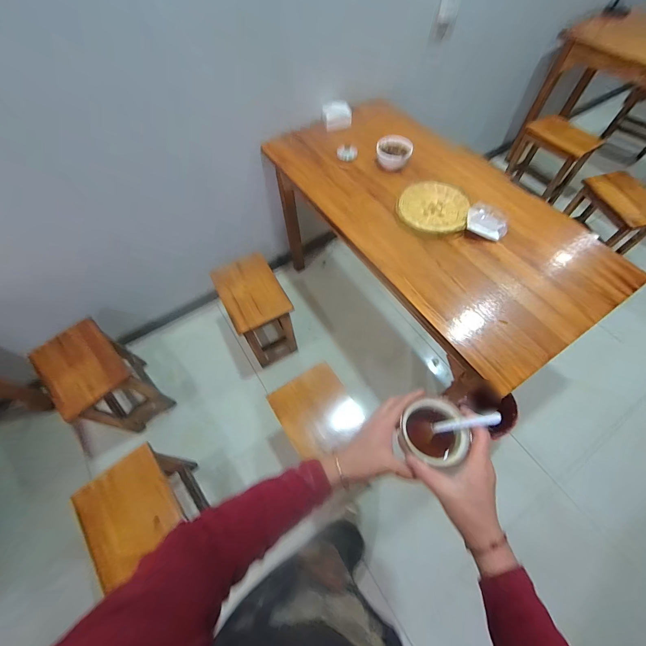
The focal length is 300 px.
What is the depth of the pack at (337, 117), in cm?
119.5
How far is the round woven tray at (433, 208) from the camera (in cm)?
96.0
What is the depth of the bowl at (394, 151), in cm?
106.6
